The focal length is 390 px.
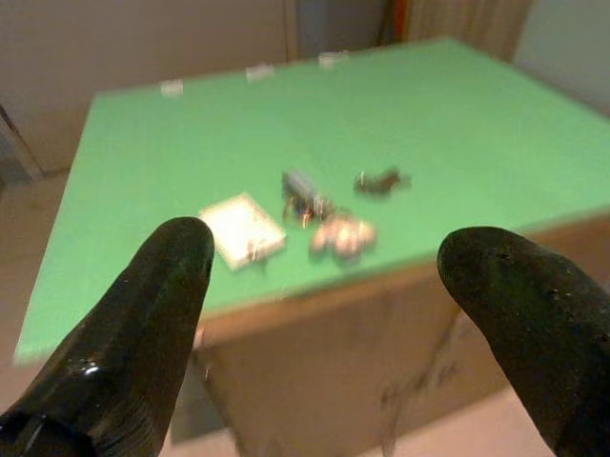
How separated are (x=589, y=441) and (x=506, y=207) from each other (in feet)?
1.050

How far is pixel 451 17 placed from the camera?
839 millimetres

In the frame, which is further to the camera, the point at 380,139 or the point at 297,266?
the point at 380,139

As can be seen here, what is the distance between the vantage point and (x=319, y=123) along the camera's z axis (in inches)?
18.93

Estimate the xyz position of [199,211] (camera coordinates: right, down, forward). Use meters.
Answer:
(-0.094, -0.010, 0.365)

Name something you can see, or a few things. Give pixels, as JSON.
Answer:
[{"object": "green tabletop", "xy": [430, 114]}]

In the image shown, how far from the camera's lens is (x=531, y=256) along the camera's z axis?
0.075 m

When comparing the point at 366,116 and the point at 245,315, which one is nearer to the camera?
the point at 245,315

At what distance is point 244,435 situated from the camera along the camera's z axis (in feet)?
1.294

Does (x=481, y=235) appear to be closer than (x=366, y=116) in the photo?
Yes

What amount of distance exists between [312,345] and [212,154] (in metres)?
0.243

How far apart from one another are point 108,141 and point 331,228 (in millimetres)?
337

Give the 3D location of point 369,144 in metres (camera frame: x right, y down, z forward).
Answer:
(0.077, -0.087, 0.433)

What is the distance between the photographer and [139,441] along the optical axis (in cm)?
6.2

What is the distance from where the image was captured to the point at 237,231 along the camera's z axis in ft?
1.104

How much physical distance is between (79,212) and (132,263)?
35.4cm

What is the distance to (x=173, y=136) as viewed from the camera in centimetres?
48.5

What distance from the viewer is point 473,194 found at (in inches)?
14.14
